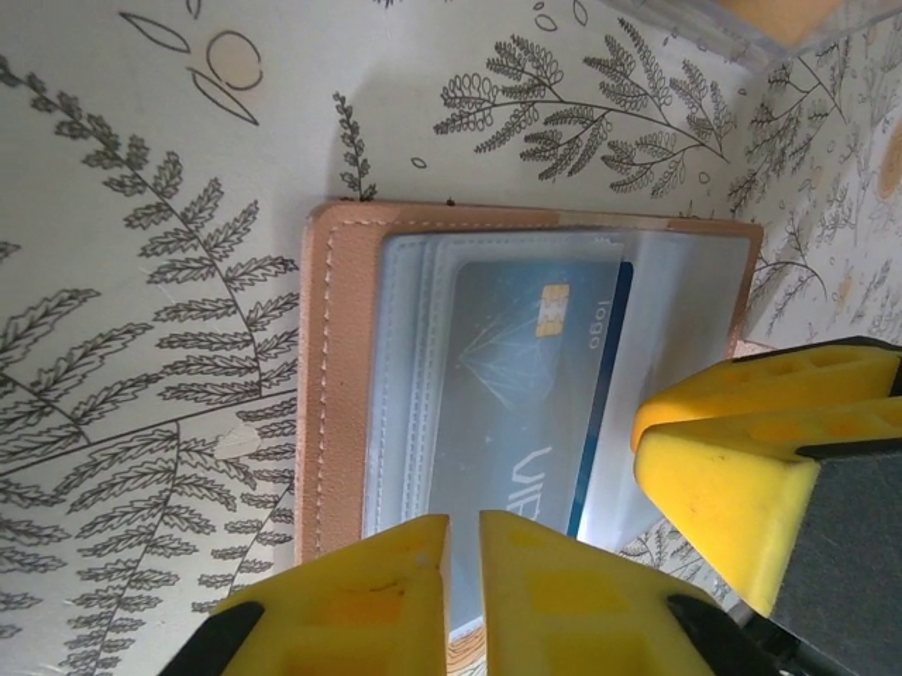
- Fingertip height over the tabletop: 2.7 centimetres.
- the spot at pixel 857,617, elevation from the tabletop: 7.2 centimetres.
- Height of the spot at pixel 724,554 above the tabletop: 5.0 centimetres.
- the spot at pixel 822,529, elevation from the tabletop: 6.4 centimetres.
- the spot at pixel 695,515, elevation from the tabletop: 4.2 centimetres.
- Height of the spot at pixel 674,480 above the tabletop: 3.6 centimetres.
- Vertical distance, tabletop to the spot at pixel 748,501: 5.2 centimetres.
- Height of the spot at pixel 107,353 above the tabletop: 0.0 centimetres.
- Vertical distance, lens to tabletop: 8.4 centimetres.
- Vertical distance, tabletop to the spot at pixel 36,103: 0.0 centimetres.
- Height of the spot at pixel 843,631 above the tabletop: 7.1 centimetres.
